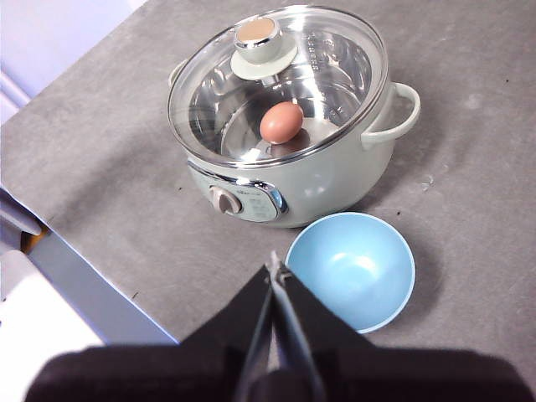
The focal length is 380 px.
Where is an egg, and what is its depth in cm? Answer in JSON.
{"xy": [281, 121], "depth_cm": 43.7}
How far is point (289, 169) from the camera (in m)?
0.34
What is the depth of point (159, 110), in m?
0.65
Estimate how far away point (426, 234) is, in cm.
40.7
